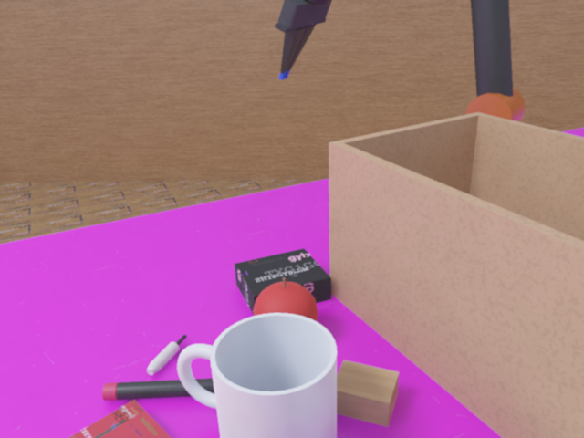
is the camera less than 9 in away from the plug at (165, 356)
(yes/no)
no

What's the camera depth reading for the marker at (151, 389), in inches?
16.9

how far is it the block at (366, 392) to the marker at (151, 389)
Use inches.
6.9

